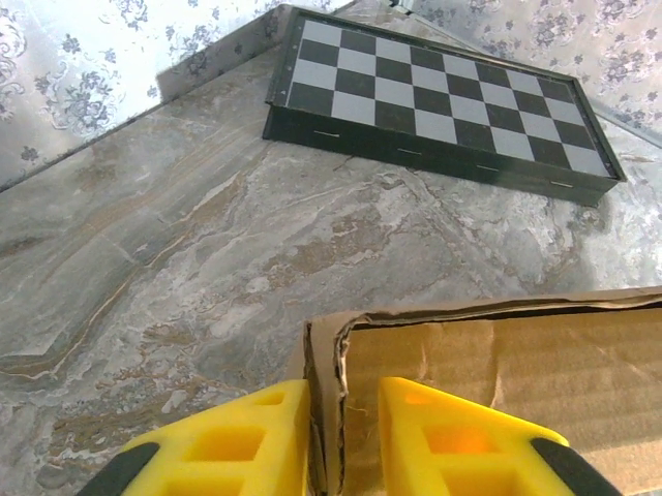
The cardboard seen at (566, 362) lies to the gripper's right.
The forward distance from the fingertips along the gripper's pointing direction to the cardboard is 2.2 centimeters.
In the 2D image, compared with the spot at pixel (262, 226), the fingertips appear lower.
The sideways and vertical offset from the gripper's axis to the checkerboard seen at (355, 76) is 1.3 centimeters right and 5.2 centimeters up.
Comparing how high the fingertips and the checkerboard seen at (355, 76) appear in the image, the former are lower.
